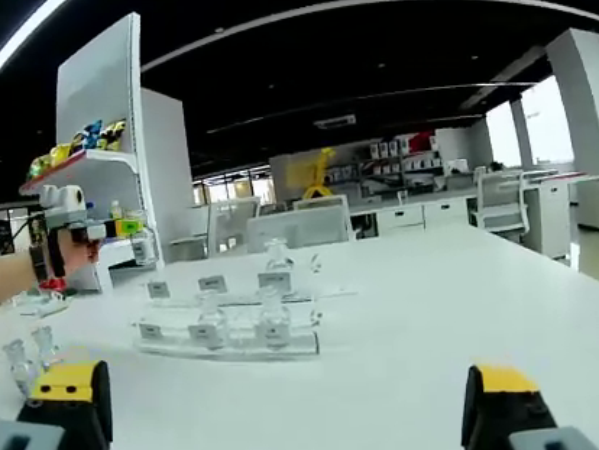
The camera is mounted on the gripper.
By what amount is the spot at (476, 156) deeper than the spot at (209, 227)? No need to be exact.
Answer:
Around 3.8 m.
By what amount is the spot at (407, 143) deeper than the spot at (142, 136)? No need to be exact.
Answer:
Around 4.5 m.
By what amount is the spot at (159, 201) deeper than the spot at (288, 246)? No need to be exact.
Answer:
Around 1.7 m.
I want to know how far the spot at (246, 304) is from the camera. No need to be exact.
Answer:
Around 0.4 m.
How far is the spot at (159, 201) located from the spot at (288, 246)? No need to be exact.
Answer:
Around 2.3 m.
